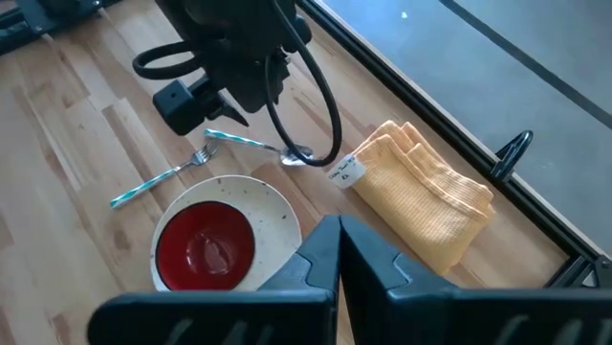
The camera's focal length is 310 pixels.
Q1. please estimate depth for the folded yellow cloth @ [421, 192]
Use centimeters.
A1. 43.3

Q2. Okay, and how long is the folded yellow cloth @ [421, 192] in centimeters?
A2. 19.2

